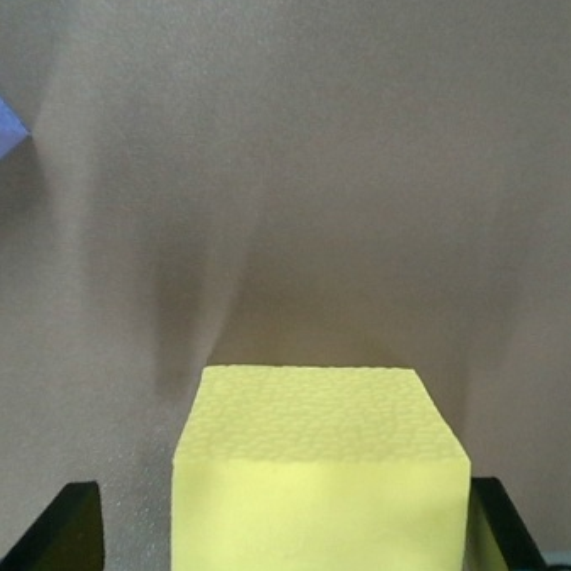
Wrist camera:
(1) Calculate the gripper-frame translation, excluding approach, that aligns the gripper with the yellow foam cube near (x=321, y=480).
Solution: About 9 mm right and 20 mm up.
